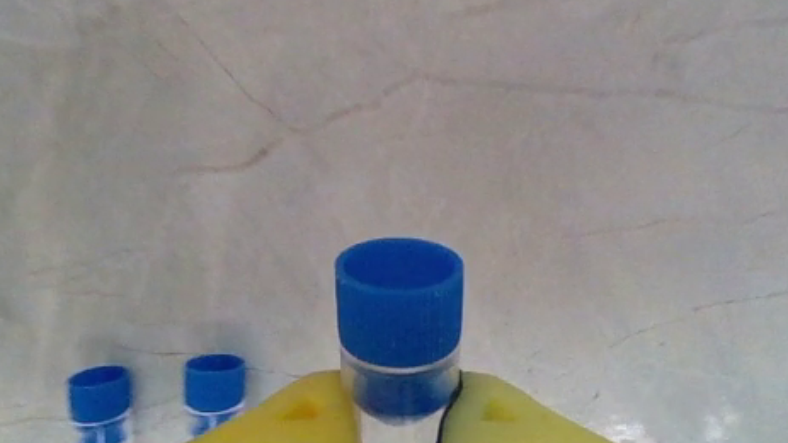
(1) Based on the photo, is the blue cap @ (x=397, y=285) narrow enough to grip with fingers that open to 3.4 cm? (Y/N)
Solution: Y
(2) If the robot picked up the blue lid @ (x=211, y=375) and carried it to the blue cap @ (x=397, y=285), would that object end up farther from the camera or closer to it than where it started?
Solution: closer
(3) For a robot that picked up the blue cap @ (x=397, y=285), which way would it carry it to reach the blue lid, left or right in the frame?
Solution: left
(4) To drag the blue lid across to the blue cap @ (x=397, y=285), does it go up or down in the image?
Solution: up
(5) Hey, quick question: would the blue lid be narrow enough for the gripper if the fingers open to 3 cm? (Y/N)
Solution: Y
